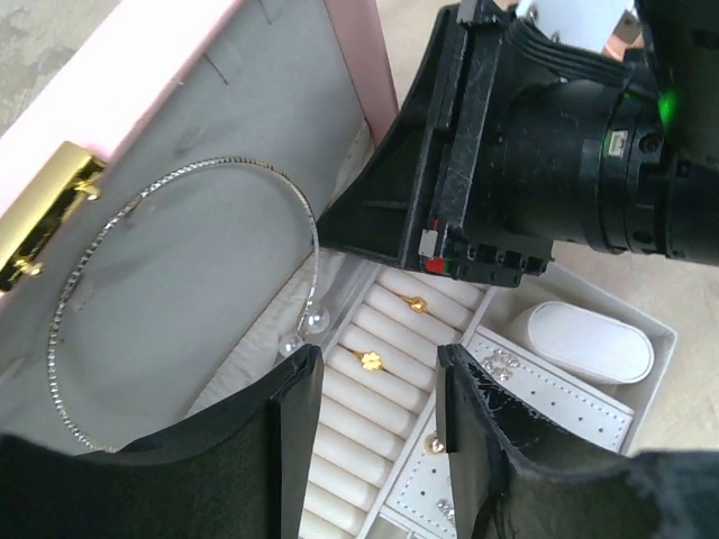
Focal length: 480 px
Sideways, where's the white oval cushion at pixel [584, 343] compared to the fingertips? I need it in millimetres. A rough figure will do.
101 mm to the right
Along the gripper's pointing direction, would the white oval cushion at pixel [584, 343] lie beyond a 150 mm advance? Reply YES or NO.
NO
